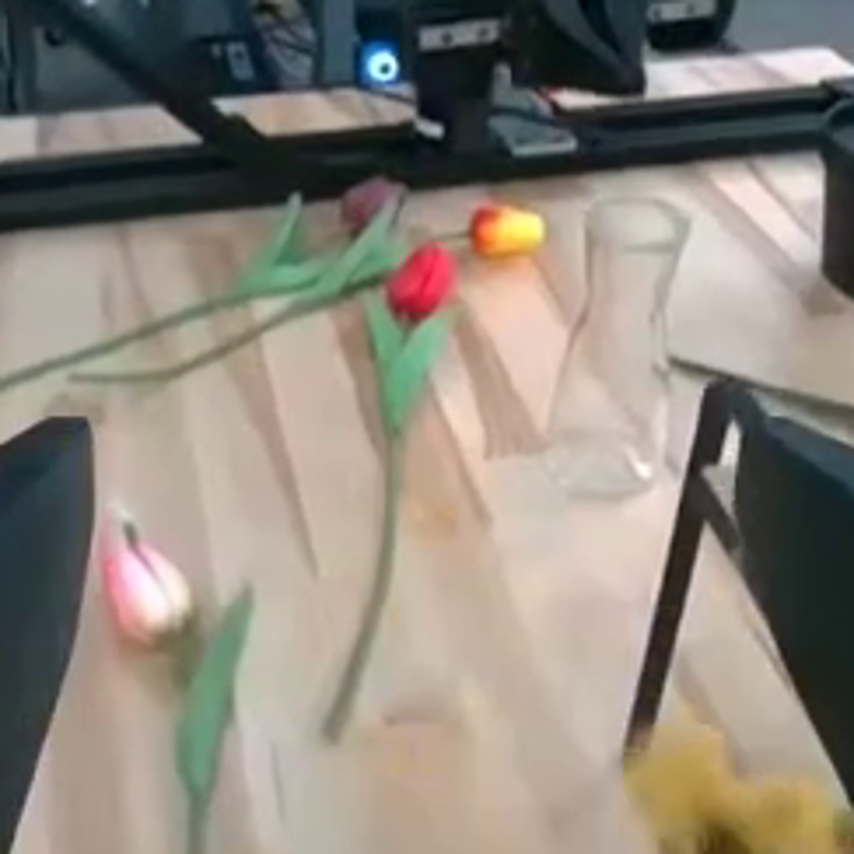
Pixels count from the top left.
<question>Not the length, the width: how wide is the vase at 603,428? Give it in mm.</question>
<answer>Around 46 mm, I'd say.</answer>
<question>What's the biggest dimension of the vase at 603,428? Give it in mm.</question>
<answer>It measures roughly 149 mm.</answer>
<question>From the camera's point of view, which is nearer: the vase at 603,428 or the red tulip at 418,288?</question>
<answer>The vase is nearer the lens.</answer>
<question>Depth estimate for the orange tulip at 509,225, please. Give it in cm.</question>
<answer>Its depth is about 73.8 cm.</answer>
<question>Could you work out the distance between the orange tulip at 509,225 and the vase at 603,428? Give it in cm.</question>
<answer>Close to 21.1 cm.</answer>
